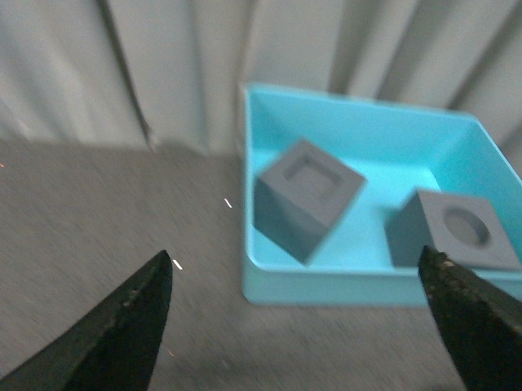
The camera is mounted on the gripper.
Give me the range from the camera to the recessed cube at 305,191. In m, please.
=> About 0.328 m.
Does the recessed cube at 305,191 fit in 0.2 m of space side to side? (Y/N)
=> Y.
